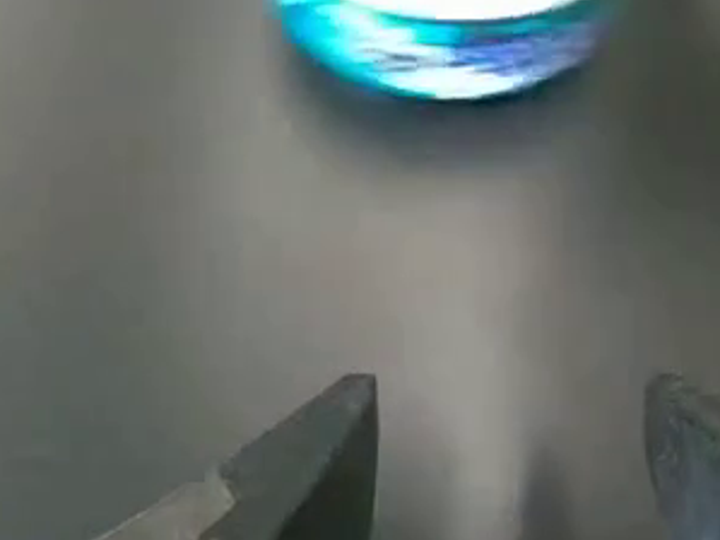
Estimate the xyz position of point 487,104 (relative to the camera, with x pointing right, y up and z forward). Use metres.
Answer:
(0.030, 0.038, 0.178)

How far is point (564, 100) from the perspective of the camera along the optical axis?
0.178 meters

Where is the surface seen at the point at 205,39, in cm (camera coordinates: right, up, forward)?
(-3.5, 5.3, 18.4)

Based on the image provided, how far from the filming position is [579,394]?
157mm

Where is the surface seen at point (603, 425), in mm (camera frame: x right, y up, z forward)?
(50, -32, 155)

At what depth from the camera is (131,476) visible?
0.504 feet

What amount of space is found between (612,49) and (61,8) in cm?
13.0

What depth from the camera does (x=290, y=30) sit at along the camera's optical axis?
0.605ft

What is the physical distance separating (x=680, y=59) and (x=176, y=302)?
12.9cm

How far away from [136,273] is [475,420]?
0.249 feet

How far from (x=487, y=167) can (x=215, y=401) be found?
76 mm

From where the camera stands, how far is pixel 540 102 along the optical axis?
17.8cm

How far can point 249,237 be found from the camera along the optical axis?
0.552 ft

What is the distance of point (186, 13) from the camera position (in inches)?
7.33

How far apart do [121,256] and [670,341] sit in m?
0.117

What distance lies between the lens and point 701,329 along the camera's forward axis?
16.1 centimetres

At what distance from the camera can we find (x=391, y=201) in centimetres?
17.1
